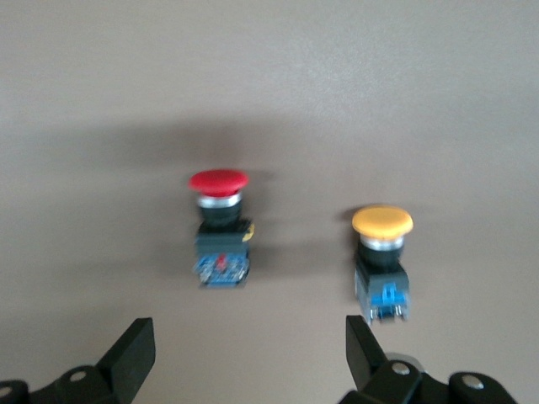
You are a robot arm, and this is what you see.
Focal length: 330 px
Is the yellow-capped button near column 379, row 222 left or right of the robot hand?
right
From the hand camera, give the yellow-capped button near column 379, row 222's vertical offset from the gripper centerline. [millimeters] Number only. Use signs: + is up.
+41
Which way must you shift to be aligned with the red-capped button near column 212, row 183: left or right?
left
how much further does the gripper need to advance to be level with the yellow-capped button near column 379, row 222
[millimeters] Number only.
56
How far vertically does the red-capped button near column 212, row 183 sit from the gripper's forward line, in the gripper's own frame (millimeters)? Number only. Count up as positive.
+67
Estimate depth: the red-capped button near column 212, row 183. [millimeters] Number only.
211
